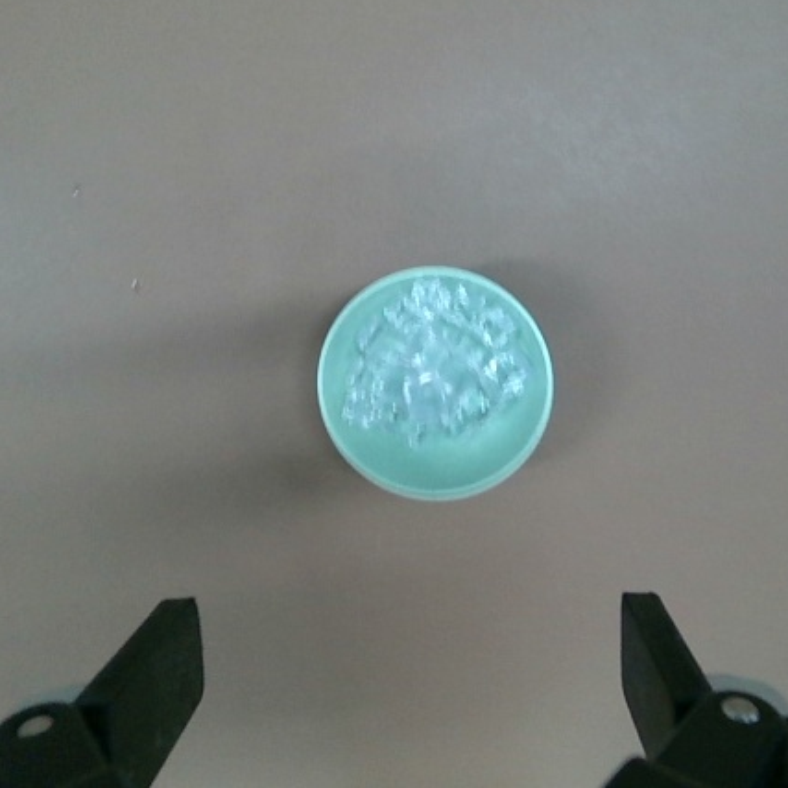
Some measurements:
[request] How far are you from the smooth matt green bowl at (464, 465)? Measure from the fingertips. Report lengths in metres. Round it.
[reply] 0.27 m
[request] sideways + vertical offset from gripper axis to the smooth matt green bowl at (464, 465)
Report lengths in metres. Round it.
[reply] right 0.02 m and down 0.04 m
